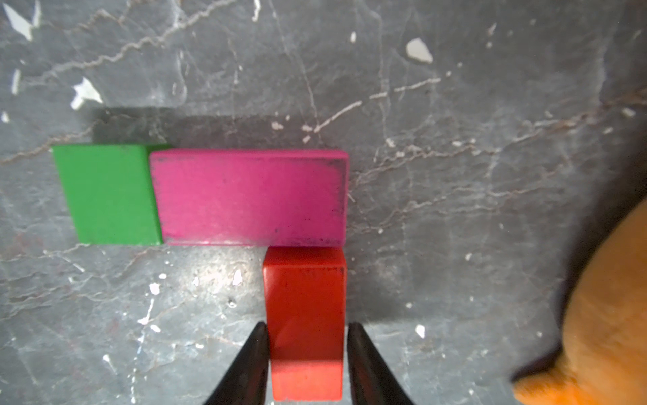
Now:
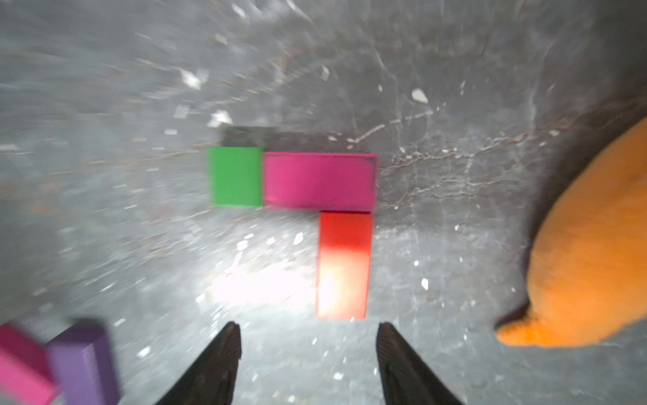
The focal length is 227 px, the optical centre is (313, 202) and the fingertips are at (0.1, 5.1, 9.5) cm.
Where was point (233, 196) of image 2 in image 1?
[111, 229]
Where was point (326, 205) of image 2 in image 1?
[267, 237]
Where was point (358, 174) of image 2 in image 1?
[316, 188]
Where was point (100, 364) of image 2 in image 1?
out of view
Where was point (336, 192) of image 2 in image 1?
[282, 217]
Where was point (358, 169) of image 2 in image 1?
[315, 179]
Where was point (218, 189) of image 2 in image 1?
[80, 220]
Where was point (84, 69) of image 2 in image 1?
out of view
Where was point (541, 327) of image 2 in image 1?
[581, 394]
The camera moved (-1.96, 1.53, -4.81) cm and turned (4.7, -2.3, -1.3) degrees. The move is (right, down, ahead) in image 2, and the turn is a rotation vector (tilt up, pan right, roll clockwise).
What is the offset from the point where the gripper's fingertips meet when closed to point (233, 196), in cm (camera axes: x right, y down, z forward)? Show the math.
Match in image 1: (111, 229)
Lens distortion: small
With the camera's turn undone = (111, 229) rotated by (-4.7, 2.3, 1.3) degrees = (124, 242)
Disparity in x = 124 - 233 = -109 px
Pixels from centre = 124 - 313 = -189 px
Depth = (focal length * move right - pixels from centre * move ahead) / disparity = (227 * (-1.96) - (-189) * (-4.81)) / (-109) = (-444.92 - 909.09) / (-109) = -1354.01 / (-109) = 12.4 cm
Right of the camera = (x - centre x) * depth / focal length = (233 - 313) * 12.4 / 227 = -4.4 cm
Down from the camera = (y - centre y) * depth / focal length = (196 - 202) * 12.4 / 227 = -0.3 cm
Offset = (right, down, depth) - fingertips = (-4.4, -0.3, 12.4) - (0.1, 5.1, 9.5) = (-4.5, -5.4, 2.9) cm
Would closing now pinch that exact spot? no
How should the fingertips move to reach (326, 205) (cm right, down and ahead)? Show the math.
Match in image 1: (267, 237)
Lens distortion: small
With the camera's turn undone = (267, 237) rotated by (-4.7, 2.3, 1.3) degrees = (275, 255)
Disparity in x = 275 - 326 = -51 px
Pixels from centre = 275 - 313 = -38 px
Depth = (focal length * move right - pixels from centre * move ahead) / disparity = (227 * (-1.96) - (-38) * (-4.81)) / (-51) = (-444.92 - 182.78) / (-51) = -627.7 / (-51) = 12.3 cm
Right of the camera = (x - centre x) * depth / focal length = (326 - 313) * 12.3 / 227 = 0.7 cm
Down from the camera = (y - centre y) * depth / focal length = (205 - 202) * 12.3 / 227 = 0.2 cm
Offset = (right, down, depth) - fingertips = (0.7, 0.2, 12.3) - (0.1, 5.1, 9.5) = (0.6, -4.9, 2.8) cm
Would closing now pinch that exact spot? no
